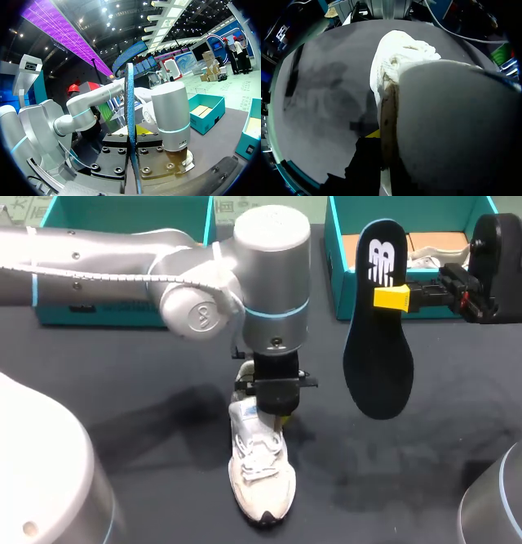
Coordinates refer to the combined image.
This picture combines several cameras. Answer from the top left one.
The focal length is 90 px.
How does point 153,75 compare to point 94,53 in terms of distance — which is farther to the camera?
point 153,75

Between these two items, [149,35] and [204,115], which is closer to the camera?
[204,115]

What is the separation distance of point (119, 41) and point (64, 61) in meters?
5.100

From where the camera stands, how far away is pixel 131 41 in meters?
7.099

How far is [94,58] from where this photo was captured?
7191mm

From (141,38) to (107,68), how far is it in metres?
4.468

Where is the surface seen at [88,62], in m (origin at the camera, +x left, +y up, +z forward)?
(4.242, 3.006, 7.178)

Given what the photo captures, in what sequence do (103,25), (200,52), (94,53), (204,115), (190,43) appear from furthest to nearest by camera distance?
(190,43) > (94,53) > (200,52) > (103,25) > (204,115)

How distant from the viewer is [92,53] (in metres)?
6.390

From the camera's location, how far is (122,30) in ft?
17.916

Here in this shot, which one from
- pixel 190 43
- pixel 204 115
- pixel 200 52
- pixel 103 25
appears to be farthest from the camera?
pixel 190 43

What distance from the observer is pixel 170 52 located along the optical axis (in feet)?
26.124

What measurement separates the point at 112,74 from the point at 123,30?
4.426m

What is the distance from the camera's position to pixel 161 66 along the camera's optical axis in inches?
309.82

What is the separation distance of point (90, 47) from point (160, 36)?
6.669 metres

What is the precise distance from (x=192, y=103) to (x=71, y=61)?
8389 mm

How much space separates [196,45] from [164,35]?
3227 millimetres

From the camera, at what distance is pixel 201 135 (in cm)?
38.9

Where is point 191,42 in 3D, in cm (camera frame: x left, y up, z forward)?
(-683.4, 597.3, 692.2)

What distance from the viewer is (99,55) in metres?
7.256

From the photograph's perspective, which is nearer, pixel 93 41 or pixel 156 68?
pixel 93 41

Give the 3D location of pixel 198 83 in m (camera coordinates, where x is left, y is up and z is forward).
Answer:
(-3.491, 0.529, 3.581)

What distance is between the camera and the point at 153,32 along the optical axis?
6.409 meters
